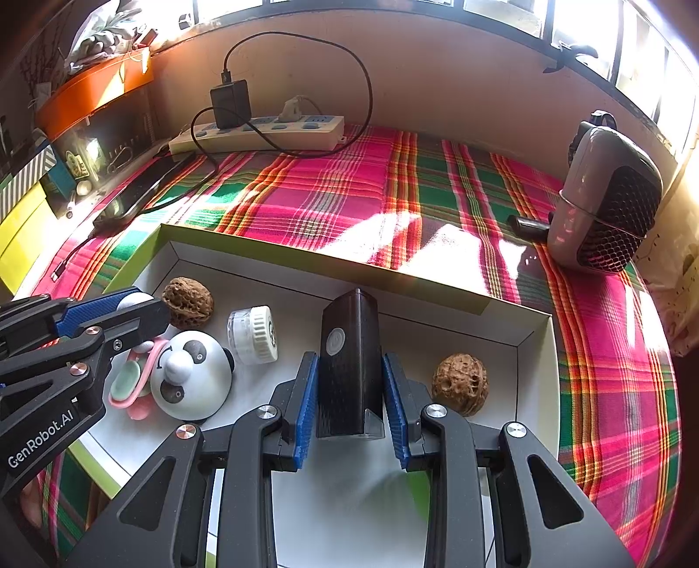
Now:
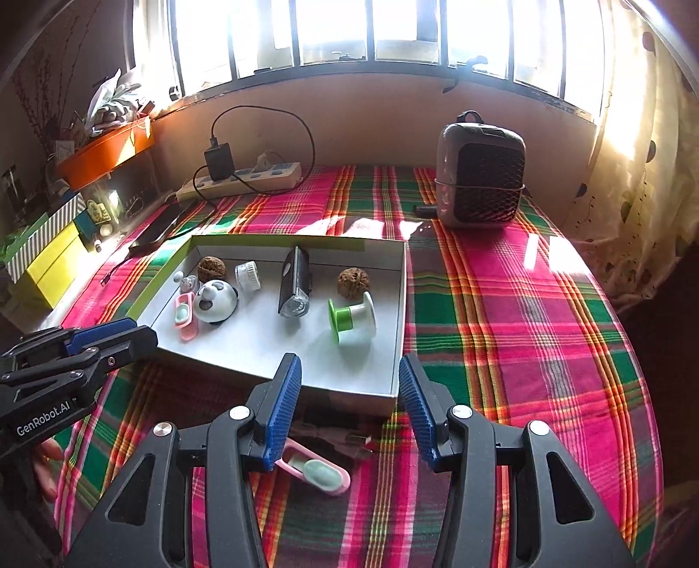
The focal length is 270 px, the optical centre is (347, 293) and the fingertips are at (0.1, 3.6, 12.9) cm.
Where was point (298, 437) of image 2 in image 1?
out of view
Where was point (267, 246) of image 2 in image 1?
[294, 268]
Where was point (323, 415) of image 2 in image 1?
out of view
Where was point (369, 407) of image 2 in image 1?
out of view
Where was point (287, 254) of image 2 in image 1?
[335, 297]
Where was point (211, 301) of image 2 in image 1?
[182, 387]
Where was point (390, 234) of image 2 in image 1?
[491, 263]
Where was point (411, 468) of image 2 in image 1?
out of view
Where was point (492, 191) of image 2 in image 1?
[623, 235]
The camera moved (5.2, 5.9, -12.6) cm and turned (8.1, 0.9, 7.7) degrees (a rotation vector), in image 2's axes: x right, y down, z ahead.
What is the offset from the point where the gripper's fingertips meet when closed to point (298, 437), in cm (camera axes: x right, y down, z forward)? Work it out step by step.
In image 1: out of view, so can't triangulate
Depth ≈ 15.3 cm
Right of the camera ≈ -3.1 cm
Down from the camera ≈ 9.3 cm
From the fingertips = (right, down, depth) - fingertips = (-3.1, 9.3, 15.3) - (0.1, 3.6, 12.9) = (-3.2, 5.7, 2.4) cm
Between the fingers? no
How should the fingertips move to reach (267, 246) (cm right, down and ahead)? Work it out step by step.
In image 1: (294, 268)
Lens distortion: small
Without the rotation = (294, 268) rotated by (-8.1, -0.9, -7.7) degrees = (289, 314)
Parallax in y = 314 - 246 = 68 px
Pixels from centre = 314 - 293 = 21 px
Depth = (focal length × move down - pixels from centre × move ahead) / parallax = (270 × 5.9 - 21 × (-12.6)) / 68 = (1593 - (-264.6)) / 68 = 1857.6 / 68 = 27.3 cm
Right of the camera ≈ -8.5 cm
Down from the camera ≈ -5.0 cm
From the fingertips = (right, down, depth) - fingertips = (-8.5, -5.0, 27.3) - (0.1, 3.6, 12.9) = (-8.6, -8.6, 14.4) cm
Between the fingers? no
